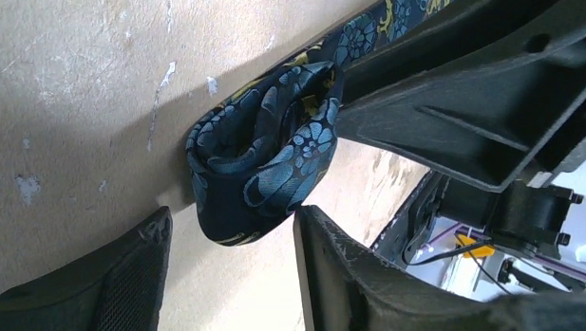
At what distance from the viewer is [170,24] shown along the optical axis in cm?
12.4

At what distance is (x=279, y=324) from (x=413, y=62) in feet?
0.622

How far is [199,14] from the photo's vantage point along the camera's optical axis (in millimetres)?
133

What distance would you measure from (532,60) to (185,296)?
167 mm

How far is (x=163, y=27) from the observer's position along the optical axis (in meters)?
0.122

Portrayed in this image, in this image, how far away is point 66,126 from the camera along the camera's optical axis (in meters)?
0.106

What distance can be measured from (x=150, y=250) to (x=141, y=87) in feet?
0.163

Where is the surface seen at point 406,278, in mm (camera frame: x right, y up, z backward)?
(24, -23, -88)

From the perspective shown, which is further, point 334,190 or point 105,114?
point 334,190

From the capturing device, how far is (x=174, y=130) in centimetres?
14.1

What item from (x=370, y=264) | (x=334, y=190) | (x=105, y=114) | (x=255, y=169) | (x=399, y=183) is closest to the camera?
(x=370, y=264)

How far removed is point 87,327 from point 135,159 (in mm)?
66

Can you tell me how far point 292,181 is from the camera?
0.144m

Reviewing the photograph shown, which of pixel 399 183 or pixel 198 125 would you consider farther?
pixel 399 183

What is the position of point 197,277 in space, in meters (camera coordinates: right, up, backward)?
(-0.043, -0.050, -0.181)

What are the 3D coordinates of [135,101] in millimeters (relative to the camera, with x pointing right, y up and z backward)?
(-49, 20, -123)

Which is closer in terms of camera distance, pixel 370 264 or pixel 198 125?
pixel 370 264

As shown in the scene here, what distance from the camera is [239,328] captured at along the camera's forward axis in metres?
0.232

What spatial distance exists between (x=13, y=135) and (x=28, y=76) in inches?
0.60

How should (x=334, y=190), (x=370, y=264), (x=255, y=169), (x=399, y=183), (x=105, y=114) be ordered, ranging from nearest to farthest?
(x=370, y=264)
(x=105, y=114)
(x=255, y=169)
(x=334, y=190)
(x=399, y=183)

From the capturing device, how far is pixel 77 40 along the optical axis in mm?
101

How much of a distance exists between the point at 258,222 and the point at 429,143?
3.56 inches

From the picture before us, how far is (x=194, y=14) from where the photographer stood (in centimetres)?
13.1
